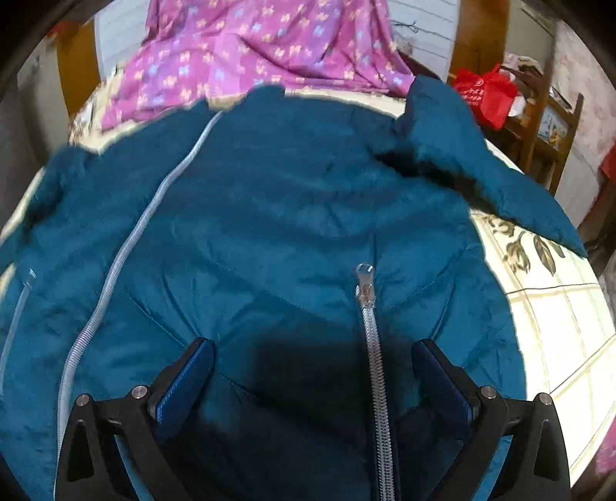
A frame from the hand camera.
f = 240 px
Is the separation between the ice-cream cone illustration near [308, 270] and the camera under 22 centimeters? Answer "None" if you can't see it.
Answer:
None
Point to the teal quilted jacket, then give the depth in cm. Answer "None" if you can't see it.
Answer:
[288, 215], 15.1 centimeters
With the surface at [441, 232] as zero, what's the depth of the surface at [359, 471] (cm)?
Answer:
approximately -7.4 centimeters
